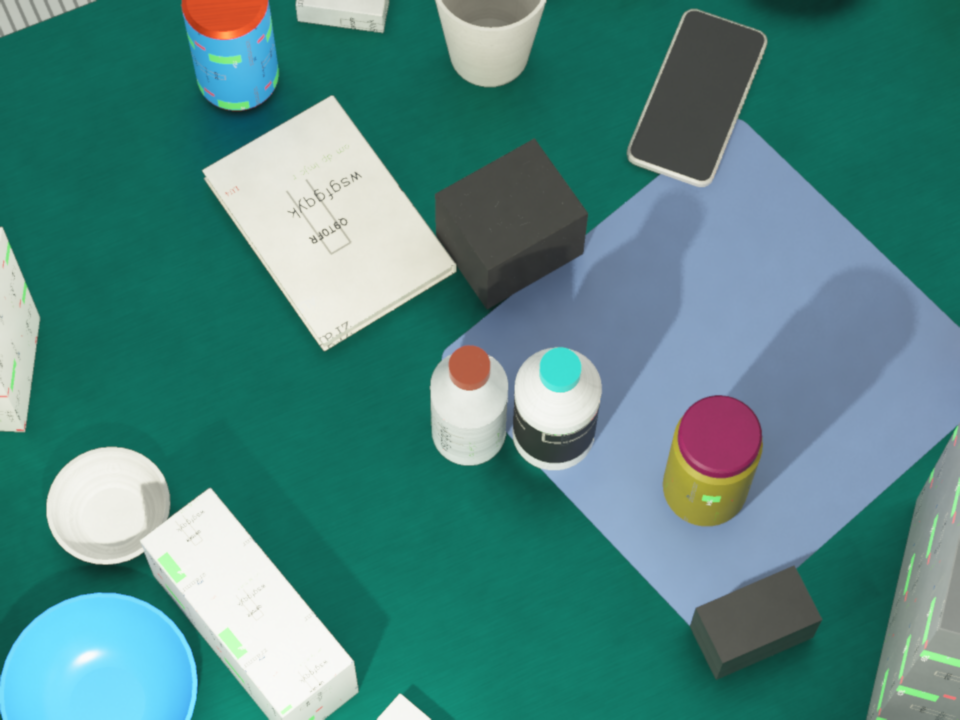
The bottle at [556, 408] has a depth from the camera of 1.7 metres.
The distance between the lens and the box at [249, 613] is 1.7 metres.
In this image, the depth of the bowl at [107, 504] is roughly 1.8 metres.
